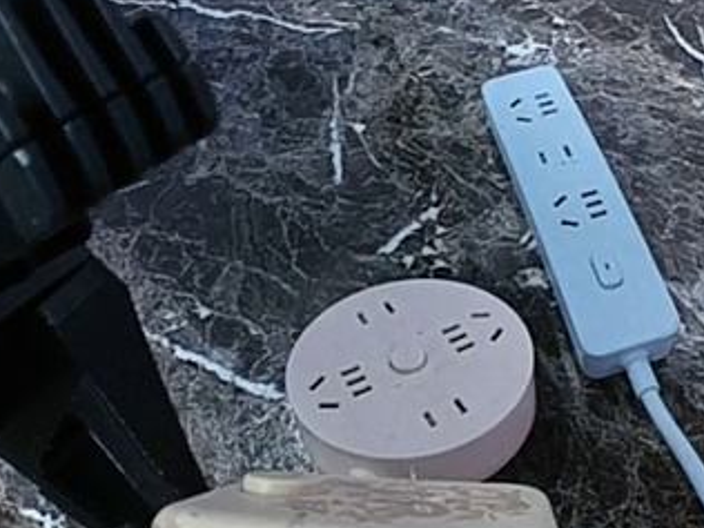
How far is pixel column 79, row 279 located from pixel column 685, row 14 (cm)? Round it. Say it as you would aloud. Forty-two centimetres.
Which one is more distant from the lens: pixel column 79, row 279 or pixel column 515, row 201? Pixel column 515, row 201.
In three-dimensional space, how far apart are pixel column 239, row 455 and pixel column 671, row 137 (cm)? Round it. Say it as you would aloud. Twenty-seven centimetres.
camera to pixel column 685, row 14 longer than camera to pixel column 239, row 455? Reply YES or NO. YES.
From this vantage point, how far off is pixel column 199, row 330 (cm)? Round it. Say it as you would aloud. Thirty-nine centimetres.
